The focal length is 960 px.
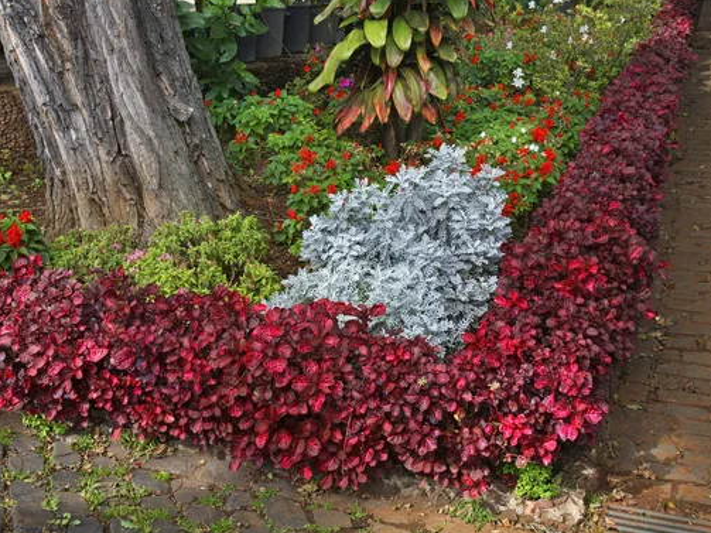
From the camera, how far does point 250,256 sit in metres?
4.96

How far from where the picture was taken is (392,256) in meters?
4.83

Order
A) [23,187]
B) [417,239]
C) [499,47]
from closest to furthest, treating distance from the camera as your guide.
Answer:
[417,239] < [23,187] < [499,47]

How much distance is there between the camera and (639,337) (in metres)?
5.09

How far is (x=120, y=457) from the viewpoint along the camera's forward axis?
12.2ft

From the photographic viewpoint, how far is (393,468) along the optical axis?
375 centimetres

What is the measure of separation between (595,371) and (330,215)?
5.60ft

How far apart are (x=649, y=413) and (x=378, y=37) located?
288cm

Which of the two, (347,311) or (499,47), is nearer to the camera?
(347,311)

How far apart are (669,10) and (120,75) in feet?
28.9

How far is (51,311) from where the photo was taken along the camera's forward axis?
3.76 metres

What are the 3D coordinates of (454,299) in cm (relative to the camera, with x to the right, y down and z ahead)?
(48, 16, 461)

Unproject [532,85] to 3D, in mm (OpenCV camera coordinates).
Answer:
(1509, -1546, 8195)

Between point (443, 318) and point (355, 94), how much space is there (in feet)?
7.78

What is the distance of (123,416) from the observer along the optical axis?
3.71 meters

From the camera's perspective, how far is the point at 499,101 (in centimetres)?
751

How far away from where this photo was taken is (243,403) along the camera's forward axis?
3.61 m

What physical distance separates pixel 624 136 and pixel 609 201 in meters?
1.16

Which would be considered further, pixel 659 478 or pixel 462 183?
pixel 462 183

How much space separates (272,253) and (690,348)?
228cm

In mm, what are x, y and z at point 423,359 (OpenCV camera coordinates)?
(260, 358, 3685)

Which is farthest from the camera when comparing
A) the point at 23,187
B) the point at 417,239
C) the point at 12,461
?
the point at 23,187

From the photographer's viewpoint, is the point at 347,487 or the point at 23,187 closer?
the point at 347,487
